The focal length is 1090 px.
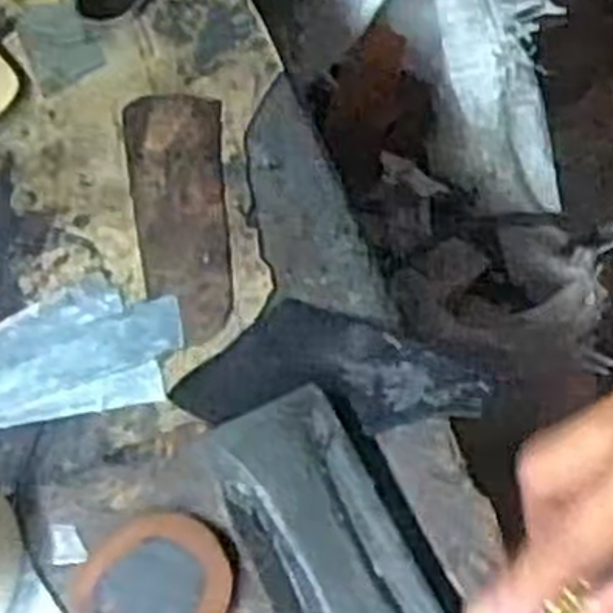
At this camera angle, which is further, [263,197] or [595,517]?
[263,197]

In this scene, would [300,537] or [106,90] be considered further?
[106,90]

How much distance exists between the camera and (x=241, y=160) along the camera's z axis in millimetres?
509

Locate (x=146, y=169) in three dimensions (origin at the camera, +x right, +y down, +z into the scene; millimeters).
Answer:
(-74, -64, 518)

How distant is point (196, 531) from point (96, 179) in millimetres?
197

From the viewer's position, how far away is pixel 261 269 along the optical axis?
0.479m

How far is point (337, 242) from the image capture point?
1.555 feet

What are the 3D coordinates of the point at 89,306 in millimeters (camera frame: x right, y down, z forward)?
(-95, 0, 494)

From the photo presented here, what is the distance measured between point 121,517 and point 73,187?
0.180m

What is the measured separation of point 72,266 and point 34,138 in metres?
0.082

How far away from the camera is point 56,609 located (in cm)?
40.9

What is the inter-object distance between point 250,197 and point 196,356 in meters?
0.079

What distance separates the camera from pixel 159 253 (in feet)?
1.633

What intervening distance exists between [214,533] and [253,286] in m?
0.115

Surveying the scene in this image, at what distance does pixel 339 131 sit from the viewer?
2.692 ft

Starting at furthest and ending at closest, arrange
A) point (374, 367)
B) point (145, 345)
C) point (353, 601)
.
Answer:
point (145, 345) > point (374, 367) > point (353, 601)

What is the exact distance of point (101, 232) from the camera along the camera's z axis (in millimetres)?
513

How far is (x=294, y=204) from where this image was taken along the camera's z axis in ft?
1.603

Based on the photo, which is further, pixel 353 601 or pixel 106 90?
pixel 106 90

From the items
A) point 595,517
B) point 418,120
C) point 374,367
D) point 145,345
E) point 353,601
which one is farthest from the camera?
point 418,120

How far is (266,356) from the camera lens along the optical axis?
0.451 metres

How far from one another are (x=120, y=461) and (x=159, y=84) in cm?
20.5

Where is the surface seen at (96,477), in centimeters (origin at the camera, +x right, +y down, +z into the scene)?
(-8.1, 6.6, 43.7)
